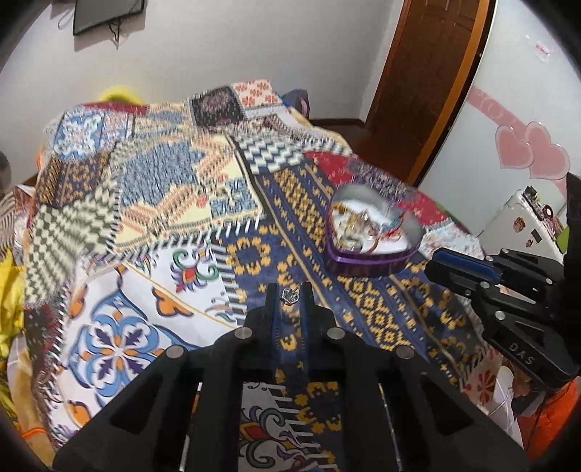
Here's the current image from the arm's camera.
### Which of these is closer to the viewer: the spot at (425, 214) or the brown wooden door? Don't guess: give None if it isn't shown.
The spot at (425, 214) is the nearer one.

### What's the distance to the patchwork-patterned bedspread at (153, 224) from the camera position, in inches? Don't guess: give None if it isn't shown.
7.8 in or so.

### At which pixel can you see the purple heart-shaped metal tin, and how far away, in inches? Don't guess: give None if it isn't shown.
(370, 235), 7.8 in

